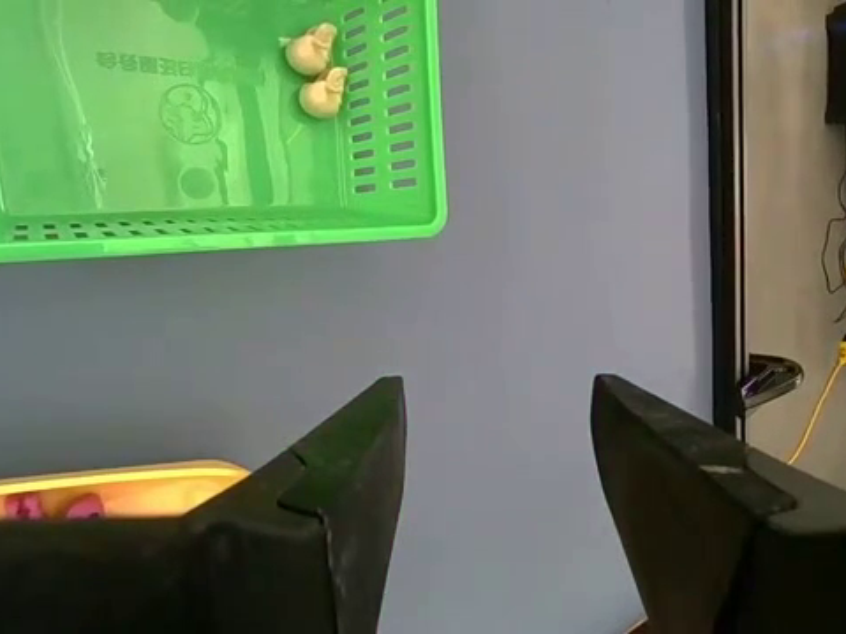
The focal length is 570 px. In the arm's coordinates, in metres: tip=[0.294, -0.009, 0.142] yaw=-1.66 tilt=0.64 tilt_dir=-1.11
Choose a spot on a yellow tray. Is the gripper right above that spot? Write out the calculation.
Yellow tray: at (157, 490)
Where the gripper would land: (270, 346)
Gap right in the picture ≈ -0.044 m
Gap up in the picture ≈ -0.049 m
Picture right, in the arm's axes = (cos(yaw), sin(yaw)) = (cos(-1.66), sin(-1.66)) = (-0.089, -0.996)
Picture up, in the arm's axes = (-sin(yaw), cos(yaw)) = (0.996, -0.089)
Move = gap right · picture right + gap up · picture up = -0.044 · (-0.089, -0.996) + (-0.049) · (0.996, -0.089) = (-0.045, 0.048) m
Goal = tip + move = (0.294, -0.009) + (-0.045, 0.048) = (0.249, 0.039) m
Distance to move = √((-0.045)² + 0.048²) = 0.066 m
Lined up (within 0.02 m)? 0.066 ≥ 0.02, so no
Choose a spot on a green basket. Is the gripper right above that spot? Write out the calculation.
Green basket: at (103, 131)
Where the gripper would land: (270, 346)
Gap right in the picture ≈ -0.059 m
Gap up in the picture ≈ 0.078 m
Picture right, in the arm's axes = (cos(yaw), sin(yaw)) = (cos(-1.66), sin(-1.66)) = (-0.089, -0.996)
Picture up, in the arm's axes = (-sin(yaw), cos(yaw)) = (0.996, -0.089)
Move = gap right · picture right + gap up · picture up = -0.059 · (-0.089, -0.996) + 0.078 · (0.996, -0.089) = (0.083, 0.052) m
Goal = tip + move = (0.294, -0.009) + (0.083, 0.052) = (0.377, 0.043) m
Distance to move = √(0.083² + 0.052²) = 0.098 m
Lined up (within 0.02 m)? 0.098 ≥ 0.02, so no
